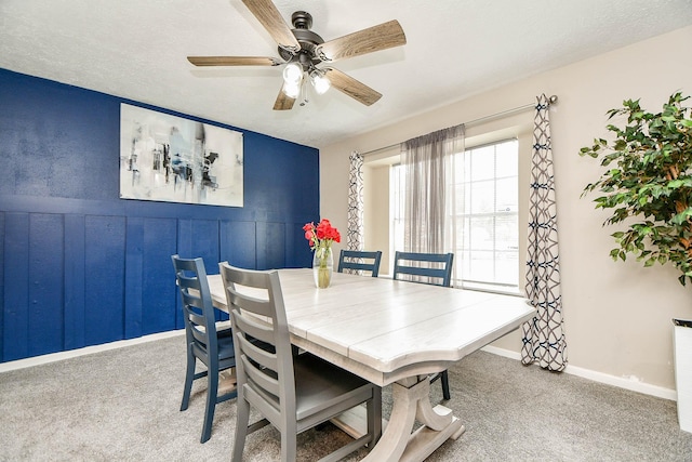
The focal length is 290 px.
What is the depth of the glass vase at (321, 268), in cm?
200.2
